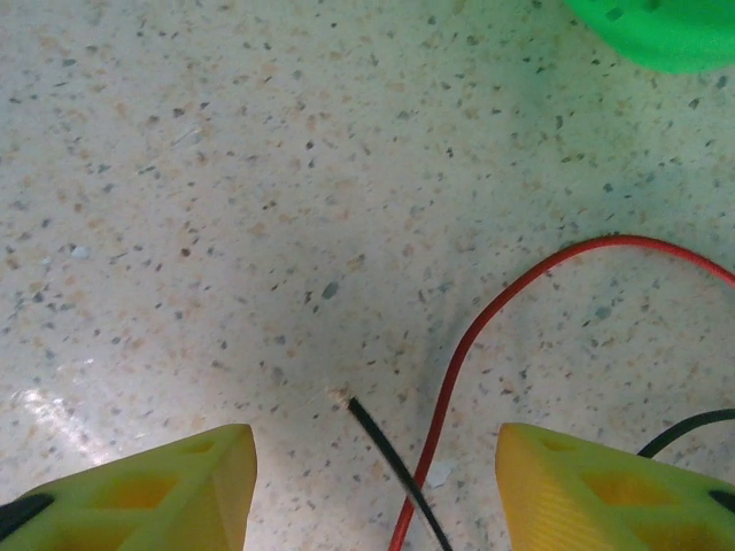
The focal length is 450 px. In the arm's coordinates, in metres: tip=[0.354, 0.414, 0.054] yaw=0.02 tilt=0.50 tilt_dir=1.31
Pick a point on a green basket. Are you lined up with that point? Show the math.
Green basket: at (667, 35)
Where the gripper would land: (356, 402)
Gap right in the picture: about 0.076 m
Gap up in the picture: about 0.095 m
Picture right, in the arm's axes = (cos(yaw), sin(yaw)) = (cos(0.02), sin(0.02)) = (1.000, 0.020)
Picture up, in the arm's axes = (-sin(yaw), cos(yaw)) = (-0.020, 1.000)
Move = gap right * picture right + gap up * picture up = 0.076 * (1.000, 0.020) + 0.095 * (-0.020, 1.000) = (0.074, 0.097) m
Target = tip + move = (0.354, 0.414) + (0.074, 0.097) = (0.428, 0.511) m
Length of the move = sqrt(0.074^2 + 0.097^2) = 0.122 m
Lined up (within 0.02 m)? 0.122 >= 0.02, so no
